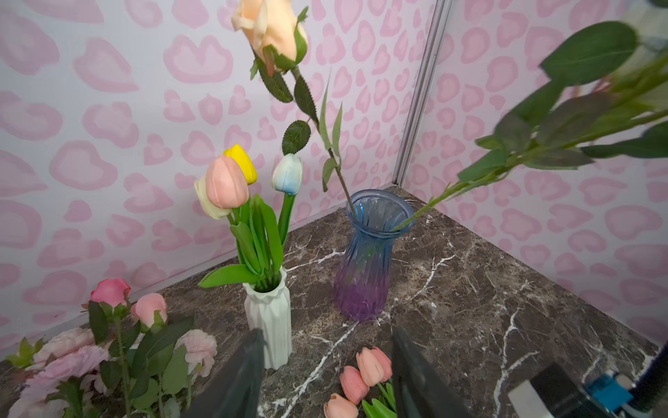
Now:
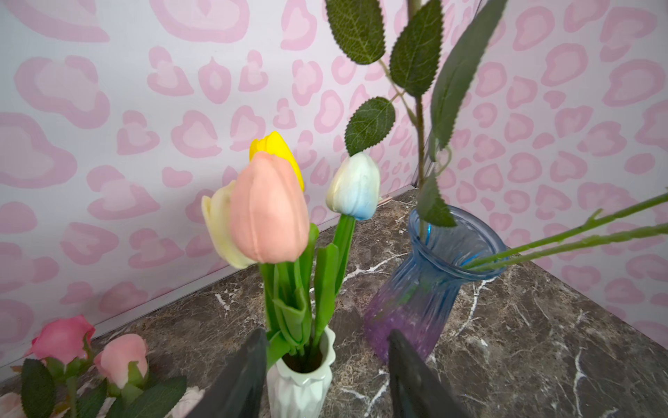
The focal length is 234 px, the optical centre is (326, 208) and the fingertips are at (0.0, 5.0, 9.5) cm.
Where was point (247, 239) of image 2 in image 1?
[212, 194]
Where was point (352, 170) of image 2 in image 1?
[282, 164]
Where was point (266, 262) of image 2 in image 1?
[224, 207]
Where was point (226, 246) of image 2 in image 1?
[206, 204]
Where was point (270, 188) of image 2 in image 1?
[221, 171]
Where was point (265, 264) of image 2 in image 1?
[228, 212]
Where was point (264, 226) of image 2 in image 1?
[219, 187]
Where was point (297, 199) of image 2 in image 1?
[236, 176]
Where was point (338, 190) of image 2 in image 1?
[275, 176]
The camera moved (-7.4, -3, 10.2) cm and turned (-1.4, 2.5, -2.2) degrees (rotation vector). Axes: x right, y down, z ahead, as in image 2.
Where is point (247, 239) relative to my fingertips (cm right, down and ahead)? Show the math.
In image 1: (212, 194)
Lens distortion: small, but non-square pixels can throw off triangulation
Depth ≈ 9.9 cm
Right of the camera = (x - centre x) · depth / focal length = (247 - 326) · 9.9 / 234 = -3.3 cm
Down from the camera = (y - centre y) · depth / focal length = (239 - 208) · 9.9 / 234 = 1.3 cm
From the fingertips = (right, down, depth) - fingertips = (-3.3, 1.3, 9.9) - (0.0, 5.0, 9.5) = (-3.3, -3.7, 0.4) cm
Between the fingers? no
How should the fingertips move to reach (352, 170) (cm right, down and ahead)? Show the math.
In image 1: (282, 164)
Lens distortion: small
With the camera's turn undone = (282, 164) rotated by (1.4, -2.5, 2.2) degrees = (273, 156)
Shift in x = 273 - 352 = -79 px
Pixels from centre = 273 - 326 = -53 px
Depth = (focal length · move right - pixels from centre · move ahead) / shift = (234 · (-7.4) - (-53) · 10.2) / (-79) = (-1731.6 - (-540.6)) / (-79) = -1191 / (-79) = 15.1 cm
Right of the camera ≈ 1.7 cm
Down from the camera ≈ -2.3 cm
From the fingertips = (right, down, depth) - fingertips = (1.7, -2.3, 15.1) - (0.0, 5.0, 9.5) = (1.7, -7.3, 5.6) cm
Between the fingers? no
